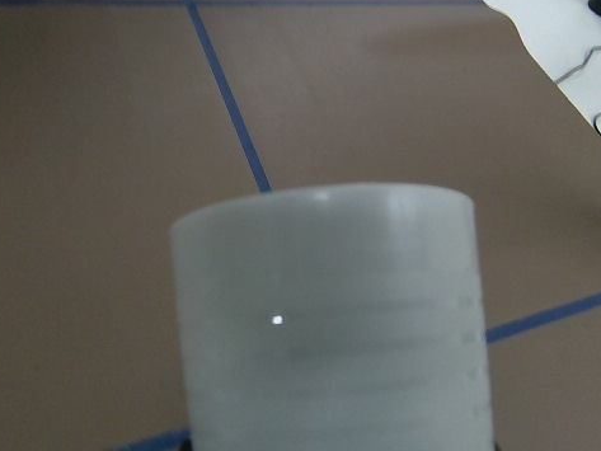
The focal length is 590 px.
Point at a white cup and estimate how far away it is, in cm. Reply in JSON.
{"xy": [329, 299], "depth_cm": 10.8}
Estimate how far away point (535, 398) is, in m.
0.410
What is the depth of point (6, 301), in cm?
35.4
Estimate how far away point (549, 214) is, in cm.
53.6
